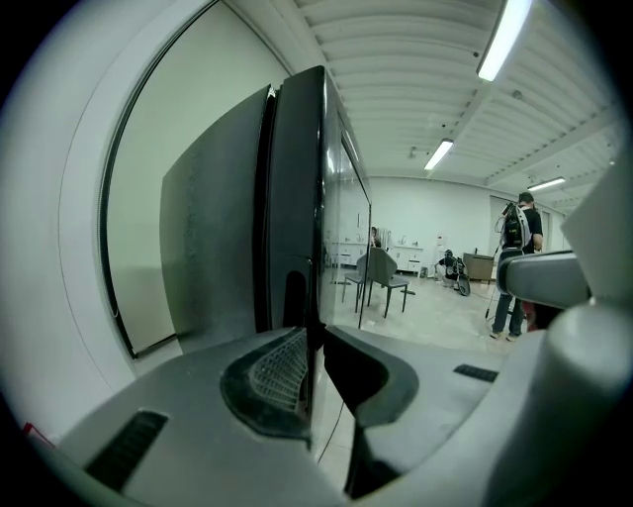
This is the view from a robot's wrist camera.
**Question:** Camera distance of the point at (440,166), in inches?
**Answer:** 114.3 in

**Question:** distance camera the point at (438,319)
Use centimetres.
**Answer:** 168.9 cm

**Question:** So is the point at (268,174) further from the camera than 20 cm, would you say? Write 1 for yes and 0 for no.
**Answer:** 0

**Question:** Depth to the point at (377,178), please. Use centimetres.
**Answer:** 404.8 cm

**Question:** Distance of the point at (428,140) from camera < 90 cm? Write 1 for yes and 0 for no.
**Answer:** 0

